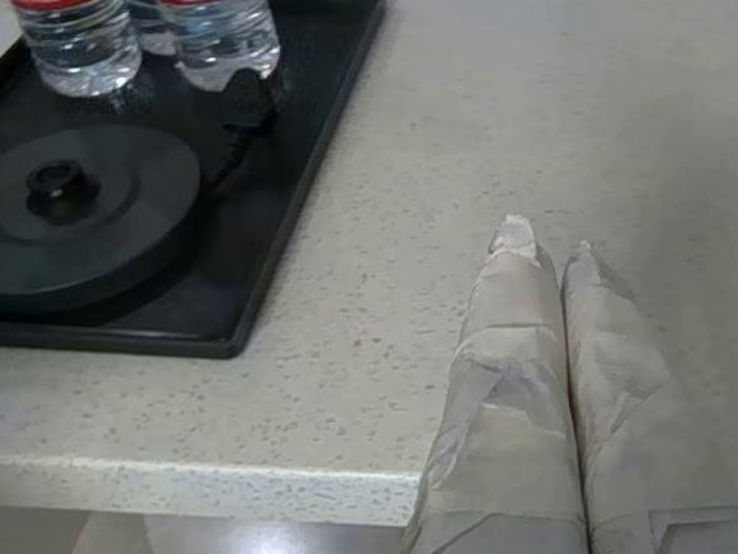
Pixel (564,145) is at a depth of 42 centimeters.
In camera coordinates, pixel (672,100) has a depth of 44 centimeters.
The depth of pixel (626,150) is 41 centimeters.
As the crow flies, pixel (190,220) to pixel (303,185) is 6 centimeters.
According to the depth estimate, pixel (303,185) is 42 centimeters from the camera.
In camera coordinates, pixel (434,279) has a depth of 38 centimeters.
